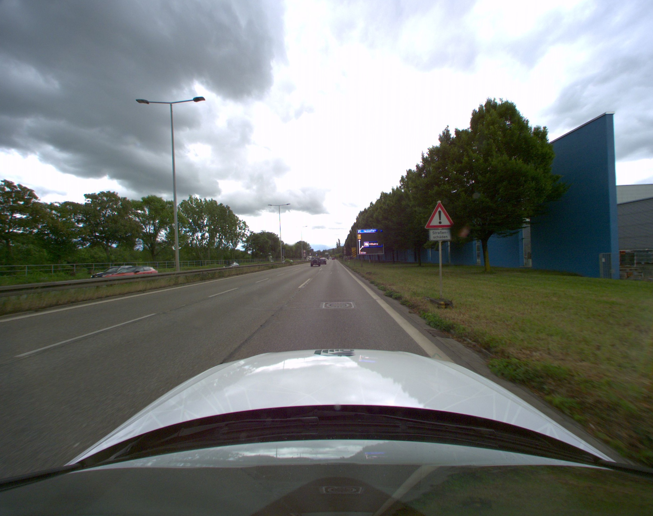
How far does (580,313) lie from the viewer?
5061 mm

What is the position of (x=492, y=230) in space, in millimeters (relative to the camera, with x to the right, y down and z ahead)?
(10386, -1625, 15726)

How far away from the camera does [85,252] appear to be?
34.0 metres

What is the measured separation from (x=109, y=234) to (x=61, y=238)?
477 centimetres

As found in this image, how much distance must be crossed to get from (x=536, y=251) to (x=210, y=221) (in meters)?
61.9

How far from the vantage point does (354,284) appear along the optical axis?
14300mm

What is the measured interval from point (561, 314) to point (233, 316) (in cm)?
765

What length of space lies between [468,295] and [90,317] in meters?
11.0

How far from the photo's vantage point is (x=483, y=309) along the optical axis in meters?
6.02

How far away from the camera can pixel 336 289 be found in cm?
1155

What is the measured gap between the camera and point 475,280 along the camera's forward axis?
1150 centimetres

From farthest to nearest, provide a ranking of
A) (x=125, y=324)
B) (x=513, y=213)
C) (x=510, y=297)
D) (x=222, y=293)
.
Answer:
(x=513, y=213) → (x=222, y=293) → (x=510, y=297) → (x=125, y=324)

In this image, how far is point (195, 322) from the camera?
5893mm

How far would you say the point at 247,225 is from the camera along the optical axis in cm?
7916

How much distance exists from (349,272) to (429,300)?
17.4 metres

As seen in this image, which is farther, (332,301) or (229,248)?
(229,248)

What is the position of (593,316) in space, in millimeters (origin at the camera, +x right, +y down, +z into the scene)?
(5094, 1152, 4735)

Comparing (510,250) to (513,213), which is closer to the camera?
(513,213)

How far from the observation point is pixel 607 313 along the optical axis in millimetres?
5050

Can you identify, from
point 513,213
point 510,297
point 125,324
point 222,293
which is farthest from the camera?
point 513,213

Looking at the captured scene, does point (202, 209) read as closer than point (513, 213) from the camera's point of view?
No

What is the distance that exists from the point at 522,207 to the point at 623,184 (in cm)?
4839

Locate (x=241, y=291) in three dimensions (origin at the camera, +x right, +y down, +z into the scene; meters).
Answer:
(-4.22, 1.61, 11.45)
